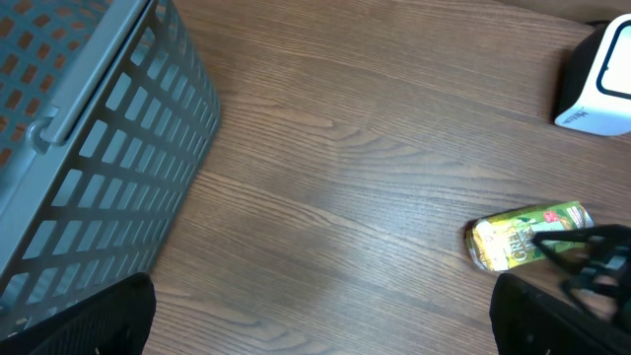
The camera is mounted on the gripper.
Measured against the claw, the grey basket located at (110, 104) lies left.
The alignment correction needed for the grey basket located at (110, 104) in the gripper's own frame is 142 mm left and 22 mm up.
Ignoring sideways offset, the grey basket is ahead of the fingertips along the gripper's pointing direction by 148 mm.
